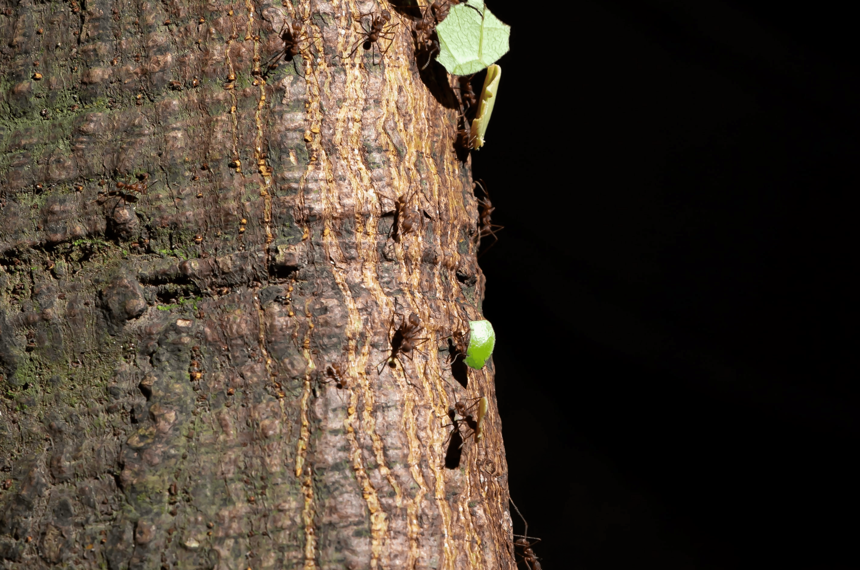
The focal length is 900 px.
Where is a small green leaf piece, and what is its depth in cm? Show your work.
Pixel: (485, 106)
Endpoints: (474, 147), (496, 65)
Apparent size = √((496 − 474)² + (147 − 65)²) = 85 px
True size ≈ 1.4 cm
Distance from the camera = focal length × true size / apparent size = 900 × 1.4 / 85 = 14.8 cm
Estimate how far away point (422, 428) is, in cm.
12.8
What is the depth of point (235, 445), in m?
0.122
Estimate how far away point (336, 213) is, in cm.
13.0
